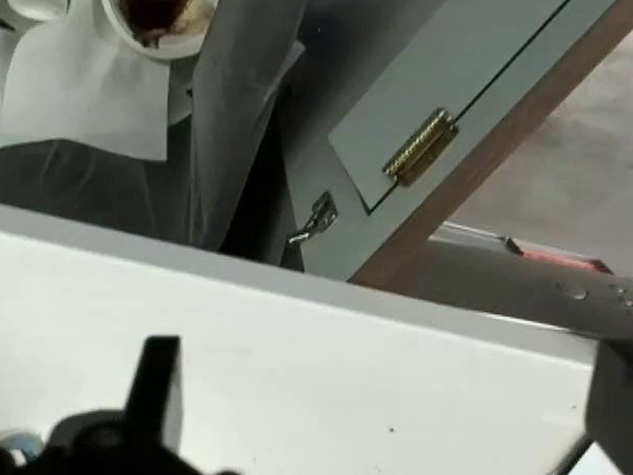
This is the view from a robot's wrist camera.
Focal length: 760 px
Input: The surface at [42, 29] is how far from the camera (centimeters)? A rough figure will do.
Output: about 83 cm
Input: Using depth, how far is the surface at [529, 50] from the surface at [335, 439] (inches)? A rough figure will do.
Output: about 10 in
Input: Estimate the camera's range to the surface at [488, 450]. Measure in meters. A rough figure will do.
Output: about 0.48 m
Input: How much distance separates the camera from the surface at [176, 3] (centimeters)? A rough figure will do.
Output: about 89 cm
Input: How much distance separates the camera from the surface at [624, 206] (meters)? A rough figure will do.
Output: about 1.37 m
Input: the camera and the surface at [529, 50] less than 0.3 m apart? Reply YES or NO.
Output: NO
